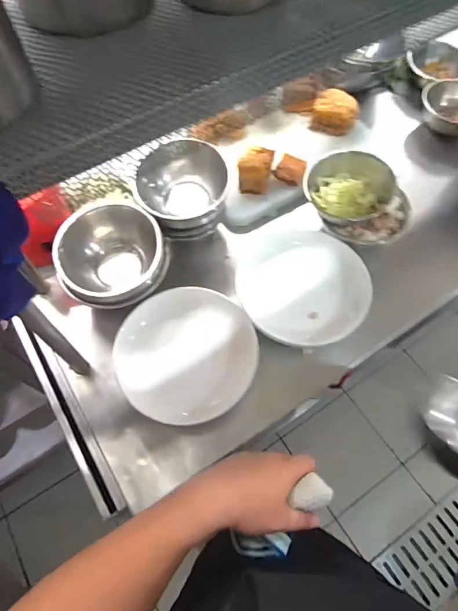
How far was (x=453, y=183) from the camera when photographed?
33.24 inches

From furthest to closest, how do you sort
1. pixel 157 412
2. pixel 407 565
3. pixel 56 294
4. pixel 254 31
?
pixel 407 565
pixel 56 294
pixel 157 412
pixel 254 31

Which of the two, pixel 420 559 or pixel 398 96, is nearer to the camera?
pixel 398 96

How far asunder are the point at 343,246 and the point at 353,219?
52 mm

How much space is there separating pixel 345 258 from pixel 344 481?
936 mm

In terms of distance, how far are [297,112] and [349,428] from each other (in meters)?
1.03

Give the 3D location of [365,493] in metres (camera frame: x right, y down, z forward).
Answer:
(0.453, 0.623, 1.317)

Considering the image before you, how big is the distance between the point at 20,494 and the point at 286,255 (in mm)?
1161

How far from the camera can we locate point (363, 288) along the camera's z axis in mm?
677

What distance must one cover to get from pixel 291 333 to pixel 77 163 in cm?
45.8

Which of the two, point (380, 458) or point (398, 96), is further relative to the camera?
point (380, 458)

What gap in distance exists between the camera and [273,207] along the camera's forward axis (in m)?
0.80

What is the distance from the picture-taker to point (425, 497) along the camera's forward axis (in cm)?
126.2

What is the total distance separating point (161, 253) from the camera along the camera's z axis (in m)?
0.66

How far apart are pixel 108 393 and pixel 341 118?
715 millimetres

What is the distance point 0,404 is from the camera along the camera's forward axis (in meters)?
1.00

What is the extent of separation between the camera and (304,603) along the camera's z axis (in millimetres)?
283

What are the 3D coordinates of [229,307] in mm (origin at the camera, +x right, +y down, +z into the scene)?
(1, 3, 670)

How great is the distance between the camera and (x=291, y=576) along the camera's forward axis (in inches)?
12.55

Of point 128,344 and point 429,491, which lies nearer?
point 128,344

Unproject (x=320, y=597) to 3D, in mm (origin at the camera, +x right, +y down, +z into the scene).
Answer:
(69, 221, 300)

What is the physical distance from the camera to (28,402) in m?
0.99

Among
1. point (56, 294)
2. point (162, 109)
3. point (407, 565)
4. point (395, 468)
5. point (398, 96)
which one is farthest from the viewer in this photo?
point (395, 468)
